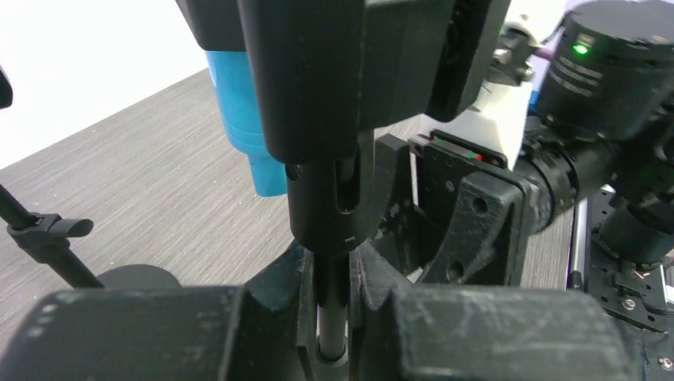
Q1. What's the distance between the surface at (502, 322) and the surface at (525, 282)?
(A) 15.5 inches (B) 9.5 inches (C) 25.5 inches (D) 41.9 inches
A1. (A)

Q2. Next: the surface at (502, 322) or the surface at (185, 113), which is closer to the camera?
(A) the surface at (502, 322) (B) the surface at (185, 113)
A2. (A)

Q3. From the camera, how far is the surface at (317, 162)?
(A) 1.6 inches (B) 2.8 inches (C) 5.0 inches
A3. (B)

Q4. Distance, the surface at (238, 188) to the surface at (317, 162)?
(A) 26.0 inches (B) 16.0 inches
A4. (B)

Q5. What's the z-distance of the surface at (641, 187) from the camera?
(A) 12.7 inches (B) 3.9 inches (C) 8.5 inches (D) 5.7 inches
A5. (C)

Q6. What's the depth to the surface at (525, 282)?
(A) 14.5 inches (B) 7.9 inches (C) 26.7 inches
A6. (A)

